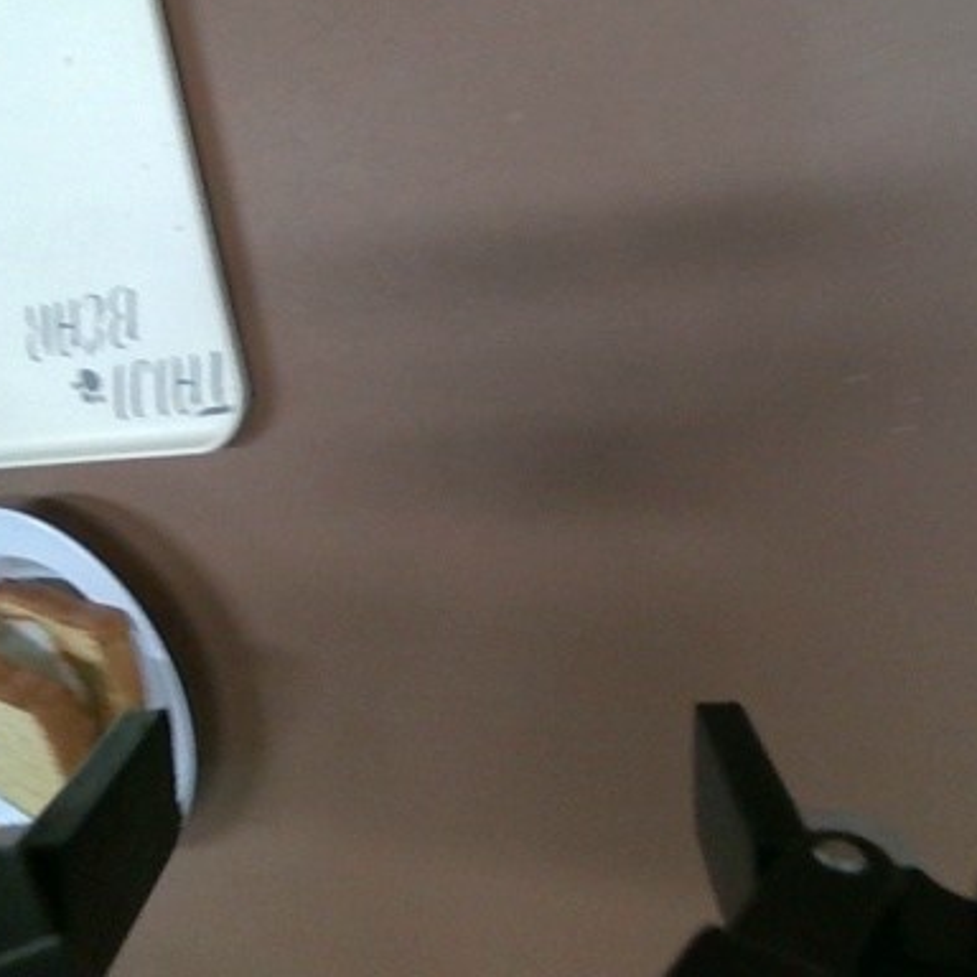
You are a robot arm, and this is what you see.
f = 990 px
the bread at 92,634 left-right relation to gripper	left
the bread at 92,634 forward separation from fingertips along the gripper's pointing direction	31.3 cm
